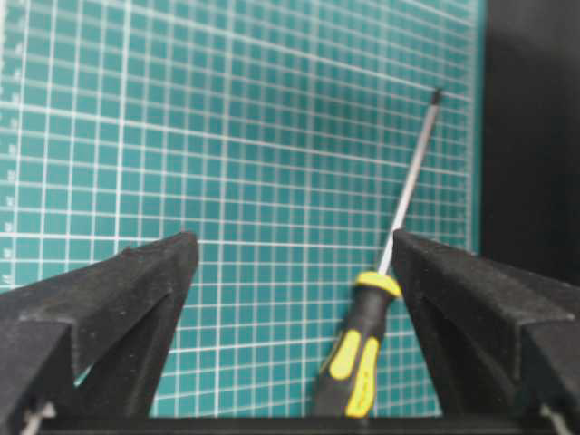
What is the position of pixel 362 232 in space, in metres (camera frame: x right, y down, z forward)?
(0.041, 0.003, 0.320)

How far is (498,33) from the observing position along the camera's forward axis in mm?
385

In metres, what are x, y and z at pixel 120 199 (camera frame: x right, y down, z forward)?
(-0.069, -0.011, 0.245)

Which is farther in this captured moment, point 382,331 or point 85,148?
point 382,331

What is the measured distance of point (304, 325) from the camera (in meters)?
0.298

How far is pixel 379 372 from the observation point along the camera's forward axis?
0.325m

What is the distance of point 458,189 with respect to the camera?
1.194 ft

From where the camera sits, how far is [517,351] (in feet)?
0.290

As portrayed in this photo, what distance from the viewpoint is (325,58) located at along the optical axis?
0.305 m

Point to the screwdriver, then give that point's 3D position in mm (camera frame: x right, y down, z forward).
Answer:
(362,348), at (37, 61, 292)

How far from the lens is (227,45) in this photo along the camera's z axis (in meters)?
0.272

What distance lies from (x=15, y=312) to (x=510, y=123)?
0.368 m

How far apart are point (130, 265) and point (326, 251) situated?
197 mm

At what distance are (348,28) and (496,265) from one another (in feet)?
0.746

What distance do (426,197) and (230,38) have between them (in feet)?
0.490

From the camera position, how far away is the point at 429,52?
0.348 meters

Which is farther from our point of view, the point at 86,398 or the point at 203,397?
the point at 203,397
